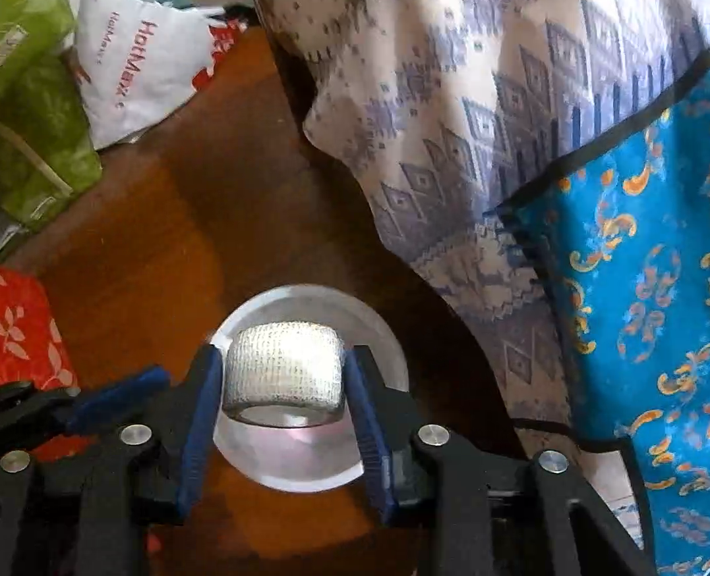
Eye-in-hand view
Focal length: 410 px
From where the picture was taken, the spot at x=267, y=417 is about 113 mm away.
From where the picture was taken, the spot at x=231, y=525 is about 478 mm away.
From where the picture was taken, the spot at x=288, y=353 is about 107 mm away.
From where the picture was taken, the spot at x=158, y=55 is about 539 mm away.
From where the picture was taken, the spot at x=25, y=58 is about 287 mm away.
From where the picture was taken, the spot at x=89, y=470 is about 61 mm away.
